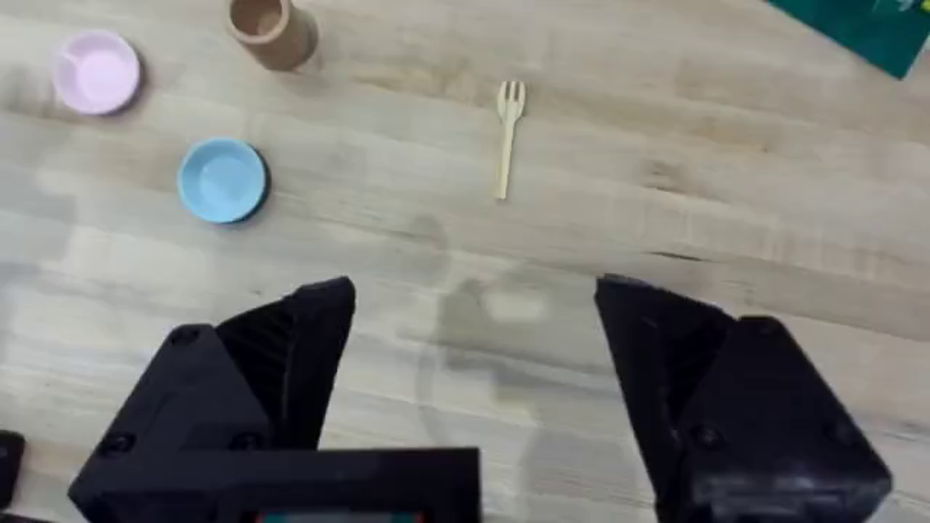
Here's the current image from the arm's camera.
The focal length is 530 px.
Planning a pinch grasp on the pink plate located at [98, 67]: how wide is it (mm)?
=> 80 millimeters
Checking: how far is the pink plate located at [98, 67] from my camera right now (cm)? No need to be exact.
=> 49 centimeters
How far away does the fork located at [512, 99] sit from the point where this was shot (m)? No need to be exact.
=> 0.49 meters
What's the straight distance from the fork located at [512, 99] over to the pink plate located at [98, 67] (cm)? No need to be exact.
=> 39 centimeters
